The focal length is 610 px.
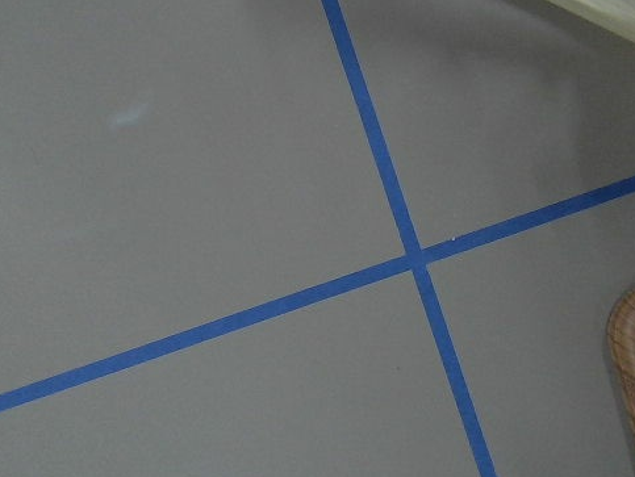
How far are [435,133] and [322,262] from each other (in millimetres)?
109

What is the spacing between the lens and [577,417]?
404 mm

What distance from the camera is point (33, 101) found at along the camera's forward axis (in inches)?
14.40

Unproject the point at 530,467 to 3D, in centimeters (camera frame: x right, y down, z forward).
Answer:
(13.7, 14.7, 40.1)

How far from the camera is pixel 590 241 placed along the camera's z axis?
0.403 m

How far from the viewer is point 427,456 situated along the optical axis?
395 millimetres

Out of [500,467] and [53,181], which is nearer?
[53,181]

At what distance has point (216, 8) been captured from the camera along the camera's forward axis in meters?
0.376

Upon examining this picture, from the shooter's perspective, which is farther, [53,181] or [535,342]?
[535,342]

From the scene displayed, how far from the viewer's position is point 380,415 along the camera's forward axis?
39.1 centimetres

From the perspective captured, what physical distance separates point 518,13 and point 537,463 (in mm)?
289

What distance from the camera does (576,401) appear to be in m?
0.403

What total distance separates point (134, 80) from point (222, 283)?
137 millimetres

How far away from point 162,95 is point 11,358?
0.615 feet

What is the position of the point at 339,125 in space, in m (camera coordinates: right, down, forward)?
(0.014, -0.071, 0.385)

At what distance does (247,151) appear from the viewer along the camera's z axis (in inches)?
14.95

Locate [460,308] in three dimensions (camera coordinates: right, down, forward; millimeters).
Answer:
(91, 44, 395)

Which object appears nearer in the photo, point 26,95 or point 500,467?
point 26,95

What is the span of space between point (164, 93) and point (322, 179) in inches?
4.39

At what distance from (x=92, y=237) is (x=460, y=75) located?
0.253 m

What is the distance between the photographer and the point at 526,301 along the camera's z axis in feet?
1.310
